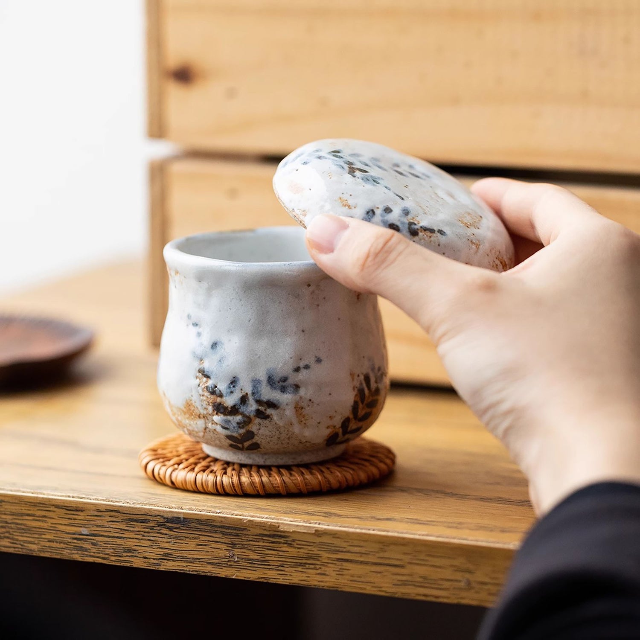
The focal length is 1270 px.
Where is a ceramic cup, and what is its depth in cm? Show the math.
Pixel: (267, 349)
Edges: (182, 238), (344, 447)
Span in the image = √((344 - 182)² + (447 - 238)²) = 264 px
Real span ≈ 9.8 cm
Depth = focal length × real span / span in the image = 1270 × 9.8 / 264 = 47.1 cm
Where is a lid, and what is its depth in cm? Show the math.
Pixel: (392, 198)
Edges: (283, 159), (511, 242)
Span in the image = √((511 - 283)² + (242 - 159)²) = 243 px
Real span ≈ 8.6 cm
Depth = focal length × real span / span in the image = 1270 × 8.6 / 243 = 44.9 cm
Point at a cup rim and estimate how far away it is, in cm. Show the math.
Pixel: (207, 262)
Edges: (162, 250), (318, 267)
Span in the image = √((318 - 162)² + (267 - 250)²) = 157 px
Real span ≈ 5.8 cm
Depth = focal length × real span / span in the image = 1270 × 5.8 / 157 = 46.9 cm
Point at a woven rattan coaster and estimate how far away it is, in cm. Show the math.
Pixel: (261, 479)
Edges: (142, 468), (390, 472)
Span in the image = √((390 - 142)² + (472 - 468)²) = 248 px
Real span ≈ 9.5 cm
Depth = focal length × real span / span in the image = 1270 × 9.5 / 248 = 48.6 cm
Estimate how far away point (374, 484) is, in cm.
49.7
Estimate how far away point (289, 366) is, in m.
0.47
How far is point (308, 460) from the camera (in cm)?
49.2
